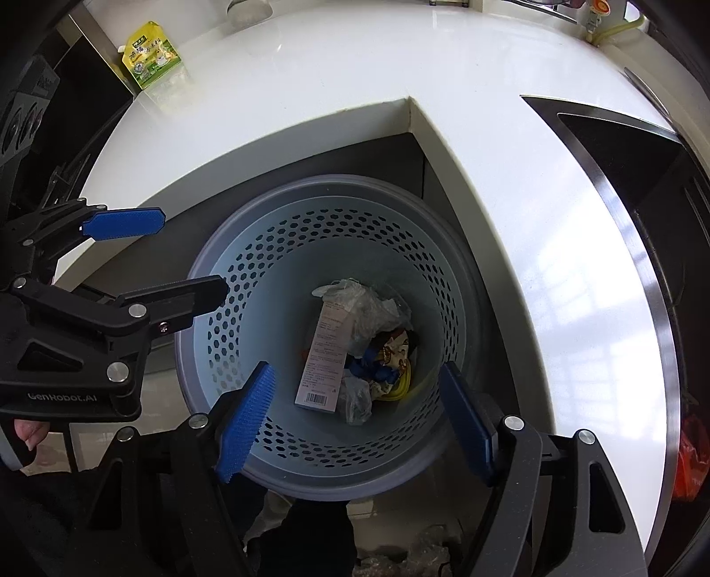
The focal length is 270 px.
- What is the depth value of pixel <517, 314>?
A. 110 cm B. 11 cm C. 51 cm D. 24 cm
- B
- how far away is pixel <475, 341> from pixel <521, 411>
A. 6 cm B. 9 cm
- A
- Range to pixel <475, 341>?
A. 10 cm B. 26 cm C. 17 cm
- C
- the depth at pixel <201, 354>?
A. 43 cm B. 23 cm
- B
